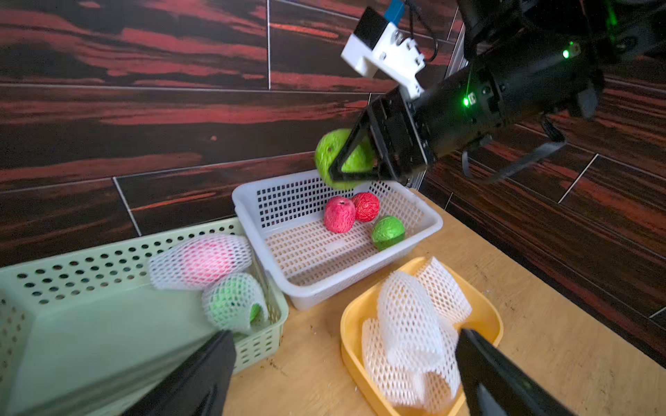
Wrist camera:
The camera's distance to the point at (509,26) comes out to fifteen centimetres.
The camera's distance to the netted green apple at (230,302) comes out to thirty centimetres.
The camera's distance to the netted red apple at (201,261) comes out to thirty-three centimetres.
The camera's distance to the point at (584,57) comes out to thirteen centimetres.
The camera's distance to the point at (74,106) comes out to twenty-seven centimetres.
